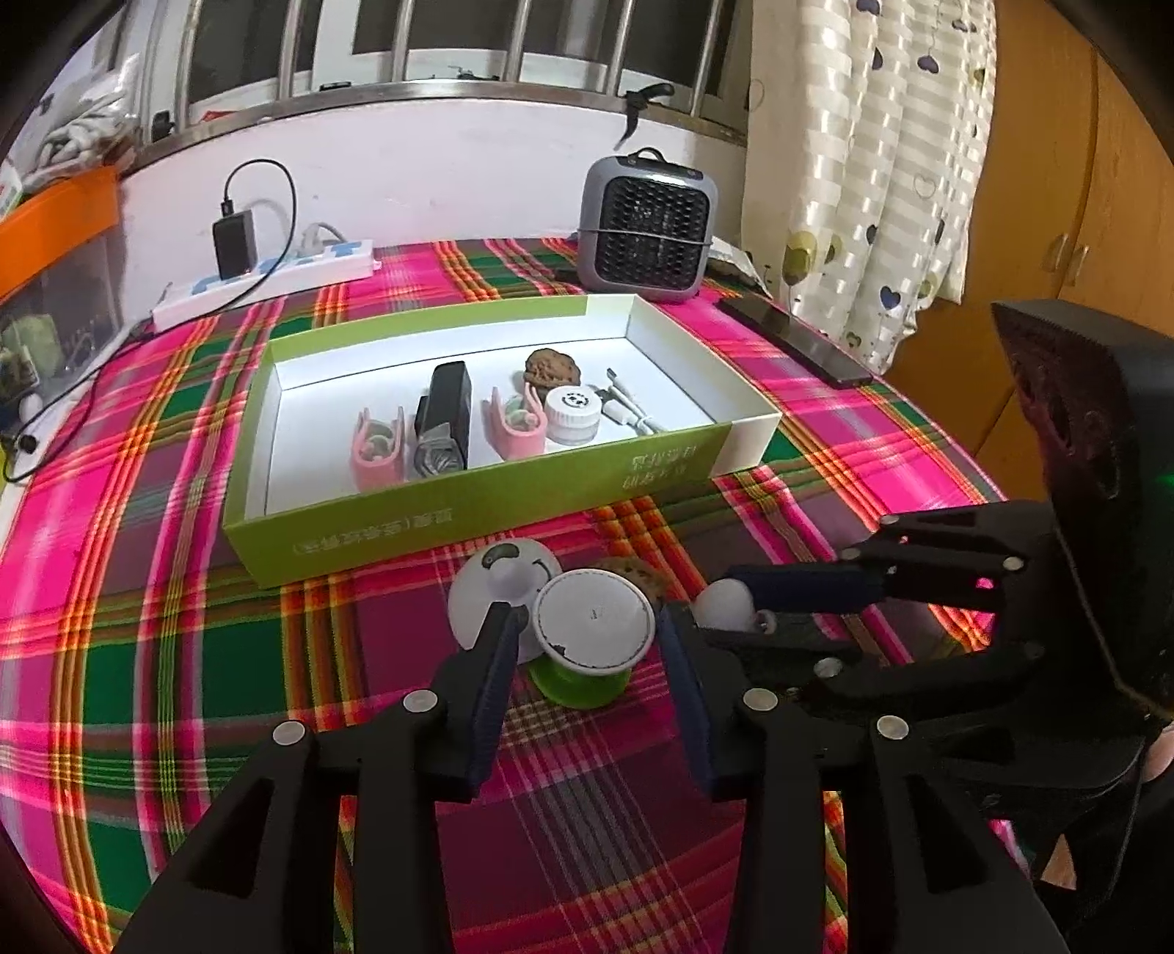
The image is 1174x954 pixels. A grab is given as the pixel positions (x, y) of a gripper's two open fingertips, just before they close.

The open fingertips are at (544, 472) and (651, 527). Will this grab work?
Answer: Yes

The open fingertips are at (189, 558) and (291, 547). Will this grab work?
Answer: No

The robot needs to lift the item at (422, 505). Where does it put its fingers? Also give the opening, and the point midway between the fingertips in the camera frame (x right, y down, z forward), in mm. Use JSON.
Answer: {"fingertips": [[230, 456], [302, 437]], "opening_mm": 41, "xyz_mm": [-156, -25, 179]}

